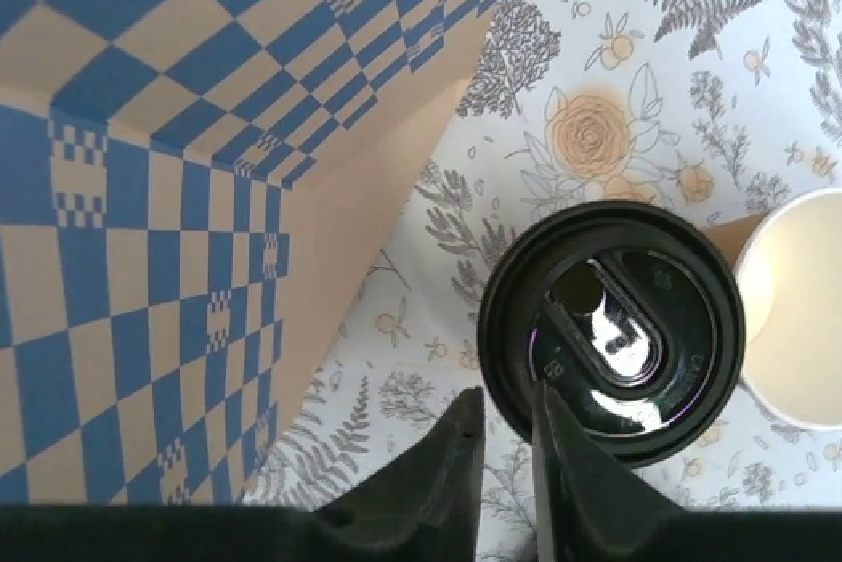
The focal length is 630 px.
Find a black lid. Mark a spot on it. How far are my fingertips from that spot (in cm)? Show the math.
Where the fingertips would meet: at (507, 401), depth ≈ 14.9 cm
Black lid: at (611, 304), depth ≈ 19.5 cm
Ahead = object depth − fingertip depth = 19.5 − 14.9 = 4.6 cm
Right of the fingertips ≈ 3.2 cm
Down from the fingertips ≈ -2.4 cm
Total distance = √(ahead² + right² + down²) = √(4.6² + 3.2² + (-2.4)²) = 6.1 cm
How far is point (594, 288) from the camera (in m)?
0.194
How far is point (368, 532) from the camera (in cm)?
6.9
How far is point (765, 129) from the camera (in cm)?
31.0
